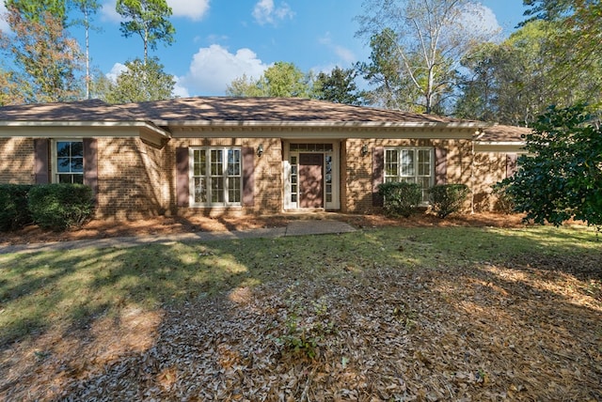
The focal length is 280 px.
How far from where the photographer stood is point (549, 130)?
12.8 ft

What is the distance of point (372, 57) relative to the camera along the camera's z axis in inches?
992

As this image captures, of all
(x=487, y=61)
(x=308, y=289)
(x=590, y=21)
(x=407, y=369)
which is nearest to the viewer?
(x=407, y=369)

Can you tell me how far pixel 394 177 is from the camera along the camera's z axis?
33.3ft

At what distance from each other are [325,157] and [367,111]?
261 cm

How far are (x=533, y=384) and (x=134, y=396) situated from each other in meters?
2.91

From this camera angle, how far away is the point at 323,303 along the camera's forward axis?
315cm

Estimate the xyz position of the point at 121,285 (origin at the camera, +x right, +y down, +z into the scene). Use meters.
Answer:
(-2.44, 1.15, 3.85)

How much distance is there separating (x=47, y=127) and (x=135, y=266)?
7057mm

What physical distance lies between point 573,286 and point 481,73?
24228mm

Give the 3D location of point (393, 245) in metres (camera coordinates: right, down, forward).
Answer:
(1.81, 0.87, 5.53)

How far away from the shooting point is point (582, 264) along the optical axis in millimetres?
4453

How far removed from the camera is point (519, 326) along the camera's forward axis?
274cm

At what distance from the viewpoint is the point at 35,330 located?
2957 mm

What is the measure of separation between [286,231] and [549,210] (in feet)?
16.3

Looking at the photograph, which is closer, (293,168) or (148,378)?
(148,378)

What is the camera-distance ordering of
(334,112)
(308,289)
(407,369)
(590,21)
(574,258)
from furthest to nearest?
(334,112) > (590,21) > (574,258) > (308,289) > (407,369)

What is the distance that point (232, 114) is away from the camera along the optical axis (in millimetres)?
10305

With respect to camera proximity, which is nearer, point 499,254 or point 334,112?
point 499,254

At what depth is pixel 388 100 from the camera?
84.8ft

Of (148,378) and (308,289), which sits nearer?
(148,378)

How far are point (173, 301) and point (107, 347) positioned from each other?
0.85 meters

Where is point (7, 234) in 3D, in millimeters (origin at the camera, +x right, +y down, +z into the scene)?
(-7216, 822, 6961)
